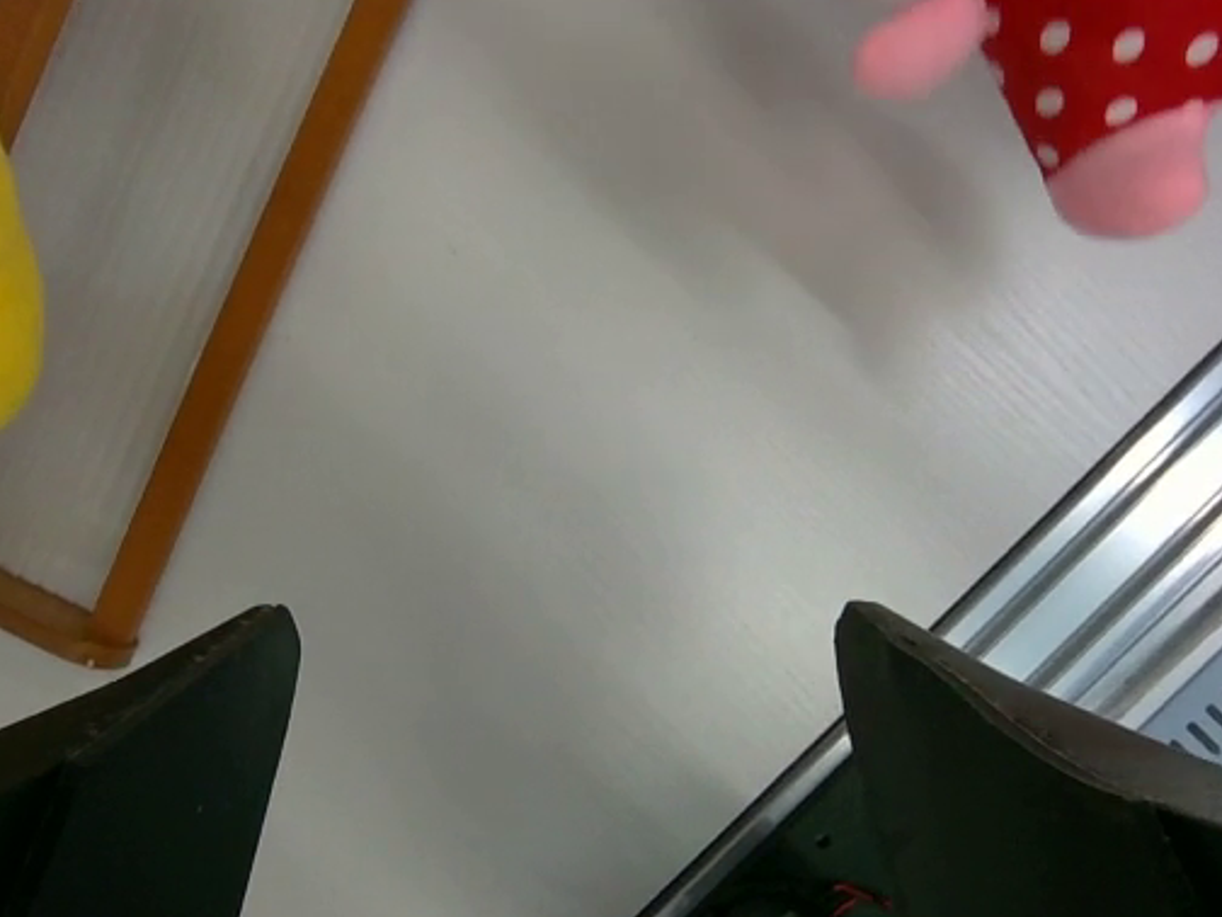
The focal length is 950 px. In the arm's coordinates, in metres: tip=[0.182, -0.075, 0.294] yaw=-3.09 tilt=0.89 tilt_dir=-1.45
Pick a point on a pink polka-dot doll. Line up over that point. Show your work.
Pink polka-dot doll: pixel (1121, 32)
Where the gripper would land: (625, 564)
Offset right in the picture ≈ 0.148 m
Offset up in the picture ≈ 0.157 m
Picture right, in the arm's axes = (cos(yaw), sin(yaw)) = (cos(-3.09), sin(-3.09)) = (-0.999, -0.052)
Picture up, in the arm's axes = (-sin(yaw), cos(yaw)) = (0.052, -0.999)
Move = offset right · picture right + offset up · picture up = 0.148 · (-0.999, -0.052) + 0.157 · (0.052, -0.999) = (-0.140, -0.165) m
Goal = tip + move = (0.182, -0.075) + (-0.140, -0.165) = (0.042, -0.240) m
Distance to move = √((-0.140)² + (-0.165)²) = 0.216 m
Lined up before the move (within 0.02 m)? 0.216 ≥ 0.02, so no
